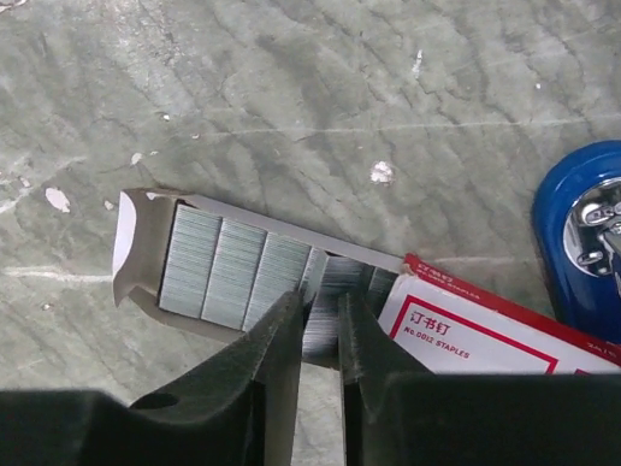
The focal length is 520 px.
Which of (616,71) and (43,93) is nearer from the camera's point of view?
(616,71)

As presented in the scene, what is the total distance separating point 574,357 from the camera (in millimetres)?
137

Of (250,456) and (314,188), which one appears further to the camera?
(314,188)

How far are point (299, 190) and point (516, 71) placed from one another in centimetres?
6.5

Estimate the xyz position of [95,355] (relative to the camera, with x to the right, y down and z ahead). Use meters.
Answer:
(-0.071, 0.041, 0.178)

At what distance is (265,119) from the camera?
141 millimetres

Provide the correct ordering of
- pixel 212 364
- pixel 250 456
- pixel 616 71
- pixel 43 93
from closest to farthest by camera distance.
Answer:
pixel 250 456
pixel 212 364
pixel 616 71
pixel 43 93

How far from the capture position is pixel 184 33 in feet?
0.444

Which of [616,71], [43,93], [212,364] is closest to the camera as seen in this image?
[212,364]

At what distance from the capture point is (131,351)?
6.89 inches

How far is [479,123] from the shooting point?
134 millimetres

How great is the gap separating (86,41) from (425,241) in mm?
106

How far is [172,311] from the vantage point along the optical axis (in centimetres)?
16.1

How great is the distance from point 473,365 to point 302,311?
0.050 m

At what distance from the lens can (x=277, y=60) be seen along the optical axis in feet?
0.443

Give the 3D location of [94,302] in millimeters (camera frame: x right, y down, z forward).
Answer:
(-68, 22, 169)

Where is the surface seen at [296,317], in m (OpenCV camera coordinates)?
(-0.003, 0.021, 0.129)

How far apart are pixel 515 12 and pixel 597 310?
81 millimetres

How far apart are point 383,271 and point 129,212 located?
0.074 meters

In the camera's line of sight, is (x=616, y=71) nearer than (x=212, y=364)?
No

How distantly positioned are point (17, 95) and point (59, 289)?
0.196 feet

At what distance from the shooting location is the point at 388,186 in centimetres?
14.4

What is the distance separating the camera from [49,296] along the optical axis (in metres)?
0.171
